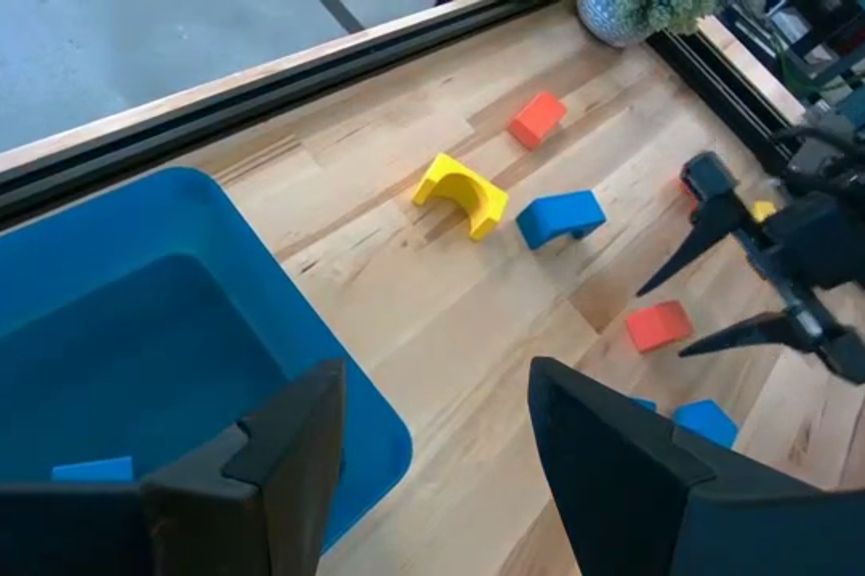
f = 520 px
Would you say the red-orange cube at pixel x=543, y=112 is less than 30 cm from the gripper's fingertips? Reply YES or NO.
NO

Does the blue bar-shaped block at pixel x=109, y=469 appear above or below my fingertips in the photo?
The blue bar-shaped block at pixel x=109, y=469 appears below the fingertips in the photo.

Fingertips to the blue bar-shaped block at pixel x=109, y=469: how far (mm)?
The Euclidean distance from the gripper fingertips to the blue bar-shaped block at pixel x=109, y=469 is 190 mm.

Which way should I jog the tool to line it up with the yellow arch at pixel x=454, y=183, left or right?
To reach the yellow arch at pixel x=454, y=183, the hand has to go right.

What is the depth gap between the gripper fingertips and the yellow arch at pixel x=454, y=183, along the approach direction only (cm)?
Ignoring sideways offset, the yellow arch at pixel x=454, y=183 is ahead of the fingertips along the tool axis by 29.2 cm.

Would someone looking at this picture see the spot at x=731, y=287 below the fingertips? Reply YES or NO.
NO.

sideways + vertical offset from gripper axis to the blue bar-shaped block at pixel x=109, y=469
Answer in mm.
The sideways and vertical offset from the gripper's axis to the blue bar-shaped block at pixel x=109, y=469 is 138 mm left and 95 mm down.

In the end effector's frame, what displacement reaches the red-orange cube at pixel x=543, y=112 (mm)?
The fingertips will meet the red-orange cube at pixel x=543, y=112 after a gripper-frame move of 118 mm right, 49 mm up and 394 mm forward.

